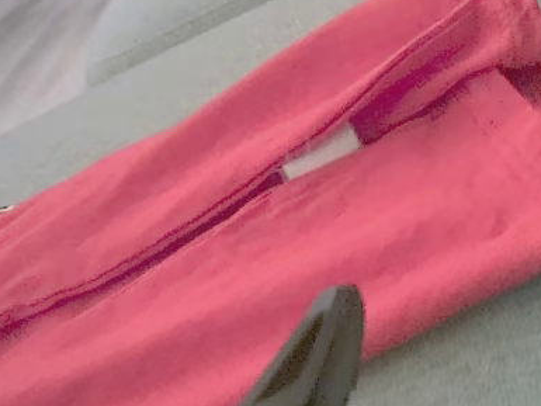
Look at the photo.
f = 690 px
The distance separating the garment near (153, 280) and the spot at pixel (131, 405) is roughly 45 mm.
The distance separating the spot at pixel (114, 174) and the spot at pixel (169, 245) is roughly 39 mm.
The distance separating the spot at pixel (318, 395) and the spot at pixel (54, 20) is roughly 2999 mm.
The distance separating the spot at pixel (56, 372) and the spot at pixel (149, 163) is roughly 79 mm.
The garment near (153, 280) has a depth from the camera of 238 mm.
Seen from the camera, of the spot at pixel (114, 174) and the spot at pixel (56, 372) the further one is the spot at pixel (114, 174).
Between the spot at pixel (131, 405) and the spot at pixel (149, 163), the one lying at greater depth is the spot at pixel (149, 163).
